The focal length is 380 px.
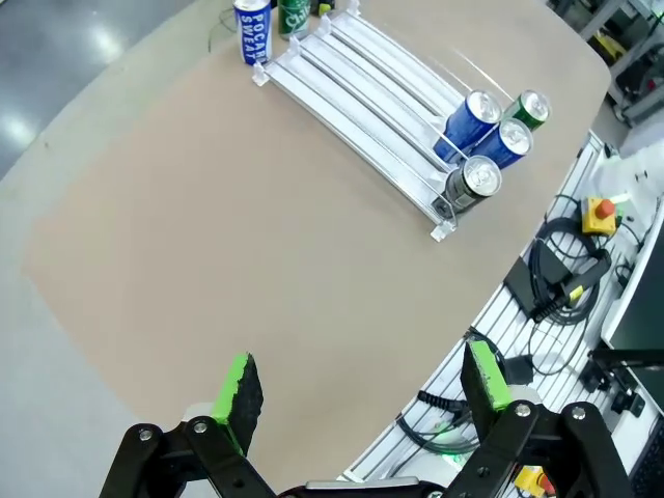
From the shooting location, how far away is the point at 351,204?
52.9cm

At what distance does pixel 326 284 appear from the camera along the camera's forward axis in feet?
1.662

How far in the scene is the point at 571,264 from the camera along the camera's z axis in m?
0.717

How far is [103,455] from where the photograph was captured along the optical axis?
1.156 metres

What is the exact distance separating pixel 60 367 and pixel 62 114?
1162 mm

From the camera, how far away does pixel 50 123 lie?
1.374m

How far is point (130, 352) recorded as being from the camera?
1.509 ft

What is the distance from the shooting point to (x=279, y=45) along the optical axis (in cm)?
56.1

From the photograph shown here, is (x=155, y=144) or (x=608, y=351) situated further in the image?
(x=608, y=351)

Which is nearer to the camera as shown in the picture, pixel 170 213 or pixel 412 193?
pixel 170 213

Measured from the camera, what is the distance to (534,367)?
64.9 centimetres

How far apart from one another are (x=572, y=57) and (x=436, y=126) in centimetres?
47.0

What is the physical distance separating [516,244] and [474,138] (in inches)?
7.72

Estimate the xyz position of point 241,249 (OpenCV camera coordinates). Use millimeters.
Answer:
(-122, -6, 501)

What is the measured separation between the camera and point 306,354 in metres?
0.488

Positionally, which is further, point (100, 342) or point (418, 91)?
point (418, 91)

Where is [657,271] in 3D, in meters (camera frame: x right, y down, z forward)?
(0.796, 0.043, 0.668)

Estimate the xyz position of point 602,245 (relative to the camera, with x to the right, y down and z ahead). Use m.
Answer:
(0.634, -0.019, 0.720)

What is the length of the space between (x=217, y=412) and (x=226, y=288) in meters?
0.399

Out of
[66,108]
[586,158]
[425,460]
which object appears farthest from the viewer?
[66,108]

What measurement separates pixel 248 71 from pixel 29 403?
5.267ft

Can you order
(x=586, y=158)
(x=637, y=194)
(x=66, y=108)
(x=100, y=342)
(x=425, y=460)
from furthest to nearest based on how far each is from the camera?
(x=66, y=108), (x=586, y=158), (x=637, y=194), (x=425, y=460), (x=100, y=342)

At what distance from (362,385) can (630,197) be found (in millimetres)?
731
